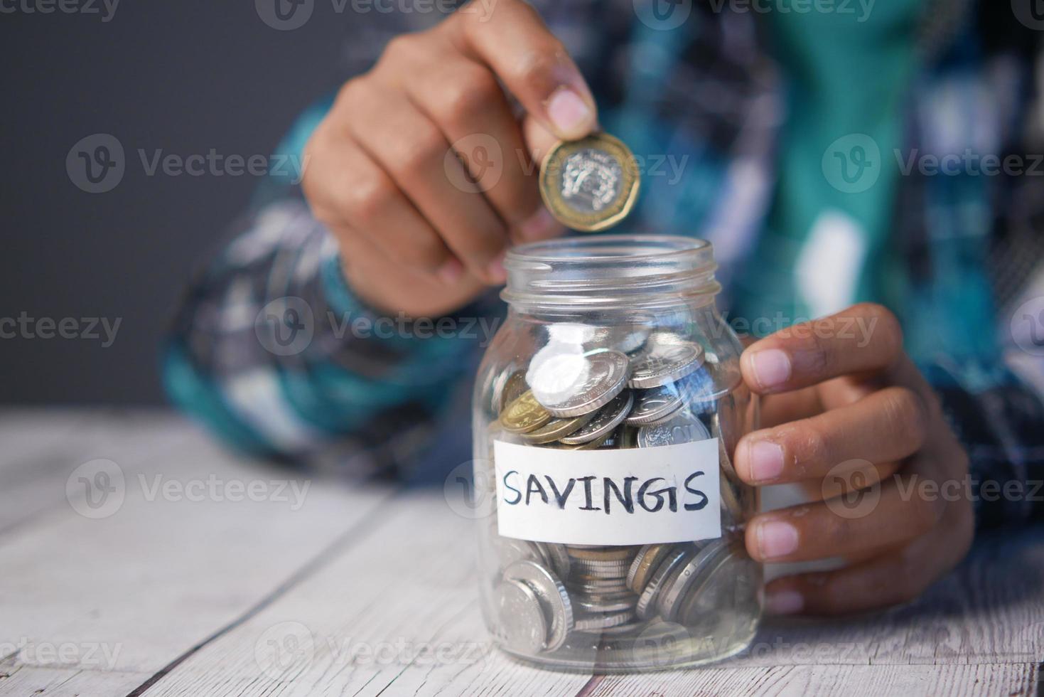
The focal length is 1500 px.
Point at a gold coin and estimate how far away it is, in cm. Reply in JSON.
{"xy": [590, 182], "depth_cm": 37.3}
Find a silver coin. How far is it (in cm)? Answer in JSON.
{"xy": [592, 385], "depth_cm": 32.4}
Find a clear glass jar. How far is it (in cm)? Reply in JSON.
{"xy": [614, 461], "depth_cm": 32.6}
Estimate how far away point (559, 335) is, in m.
0.35
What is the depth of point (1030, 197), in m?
0.54
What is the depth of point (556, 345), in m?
0.34
